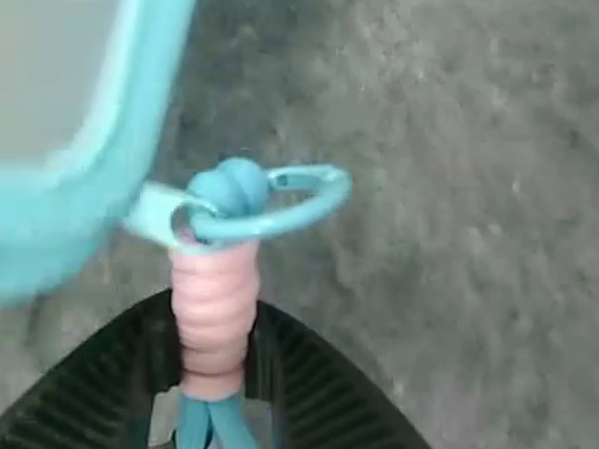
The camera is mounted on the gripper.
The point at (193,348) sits 12 cm from the camera.
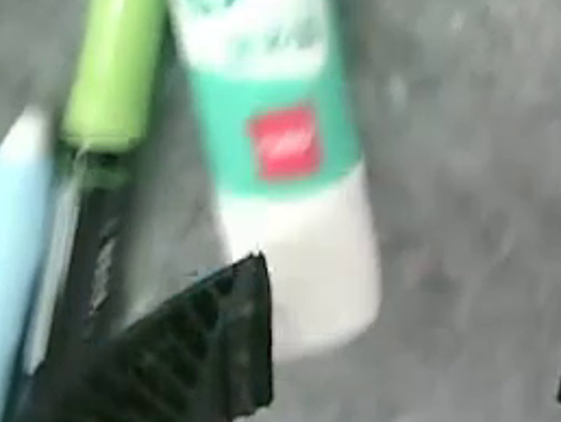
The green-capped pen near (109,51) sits 13 cm from the camera.
